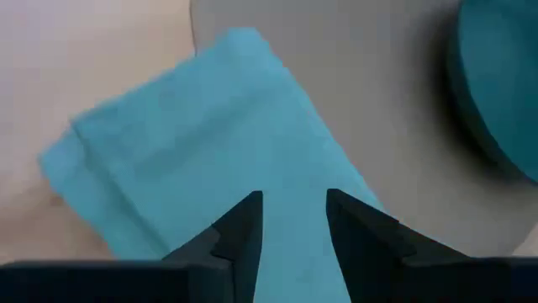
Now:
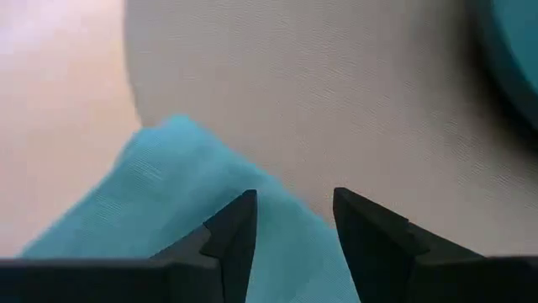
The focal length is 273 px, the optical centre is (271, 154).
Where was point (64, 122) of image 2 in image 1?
[135, 25]
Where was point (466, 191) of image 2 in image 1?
[415, 157]
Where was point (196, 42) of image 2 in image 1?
out of view
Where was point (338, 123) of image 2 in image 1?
[339, 85]
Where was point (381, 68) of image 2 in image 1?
[376, 55]
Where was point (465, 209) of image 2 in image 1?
[412, 170]
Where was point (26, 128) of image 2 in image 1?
[104, 21]
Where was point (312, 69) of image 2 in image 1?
[328, 41]
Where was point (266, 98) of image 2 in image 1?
[292, 52]
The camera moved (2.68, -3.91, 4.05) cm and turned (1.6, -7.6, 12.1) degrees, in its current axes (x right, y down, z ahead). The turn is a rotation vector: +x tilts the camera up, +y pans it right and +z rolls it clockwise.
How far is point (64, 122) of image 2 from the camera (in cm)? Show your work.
Match in image 1: (135, 25)
Lens distortion: small
Corrected for the turn = (135, 25) rotated by (-1.6, 7.6, -12.1) degrees = (158, 67)
Disparity in x = 158 - 64 = 94 px
Pixels from centre = 158 - 271 = -113 px
Depth = (focal length × move right - pixels from centre × move ahead) / disparity = (273 × 2.68 - (-113) × 4.05) / 94 = (731.64 - (-457.65)) / 94 = 1189.29 / 94 = 12.7 cm
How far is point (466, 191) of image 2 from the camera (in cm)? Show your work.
Match in image 1: (415, 157)
Lens distortion: small
Corrected for the turn = (415, 157) rotated by (-1.6, 7.6, -12.1) degrees = (463, 128)
Disparity in y = 128 - 191 = -63 px
Pixels from centre = 128 - 154 = -26 px
Depth = (focal length × move down - pixels from centre × move ahead) / disparity = (273 × (-3.91) - (-26) × 4.05) / (-63) = (-1067.43 - (-105.3)) / (-63) = -962.13 / (-63) = 15.3 cm
